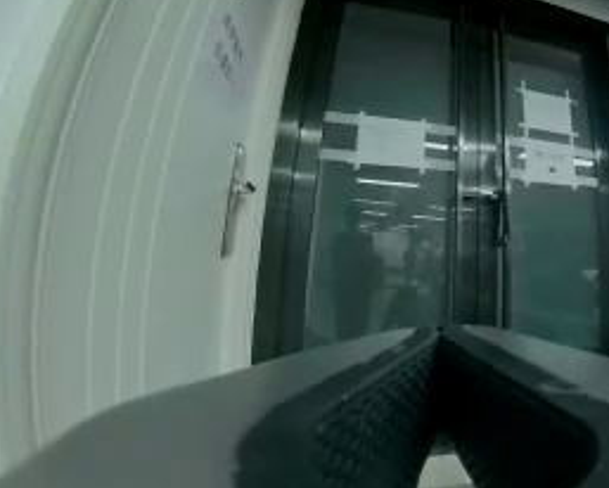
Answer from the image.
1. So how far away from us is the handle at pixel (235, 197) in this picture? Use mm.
Approximately 1100 millimetres
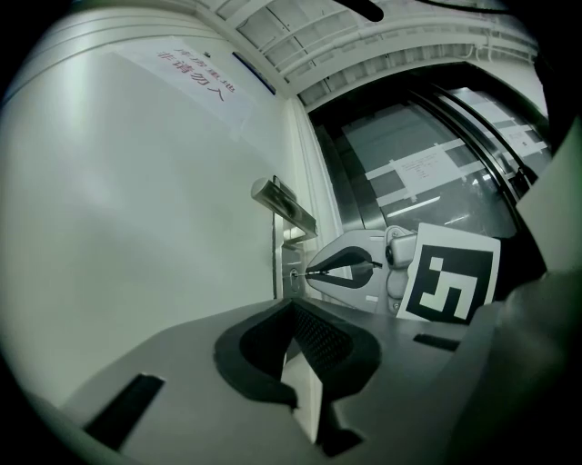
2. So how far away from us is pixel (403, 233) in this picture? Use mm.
Approximately 108 millimetres
